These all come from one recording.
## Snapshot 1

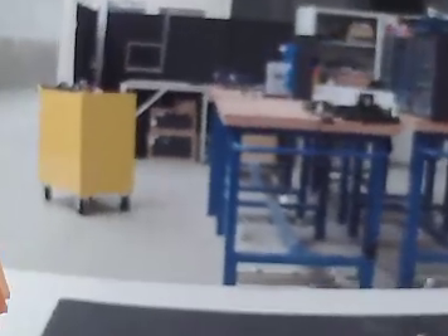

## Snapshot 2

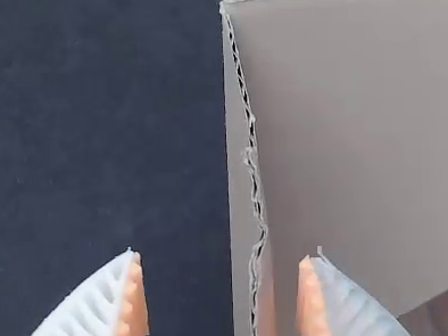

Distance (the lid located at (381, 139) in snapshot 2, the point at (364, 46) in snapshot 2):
0.04 meters
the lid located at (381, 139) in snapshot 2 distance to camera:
0.21 meters
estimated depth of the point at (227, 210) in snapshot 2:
0.33 meters
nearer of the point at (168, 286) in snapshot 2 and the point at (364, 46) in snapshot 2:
the point at (364, 46) in snapshot 2
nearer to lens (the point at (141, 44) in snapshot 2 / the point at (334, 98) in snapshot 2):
the point at (334, 98) in snapshot 2
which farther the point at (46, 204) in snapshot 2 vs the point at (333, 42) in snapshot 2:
the point at (46, 204) in snapshot 2
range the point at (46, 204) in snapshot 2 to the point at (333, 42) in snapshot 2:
0.19 meters
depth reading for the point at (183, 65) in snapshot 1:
7.92 meters
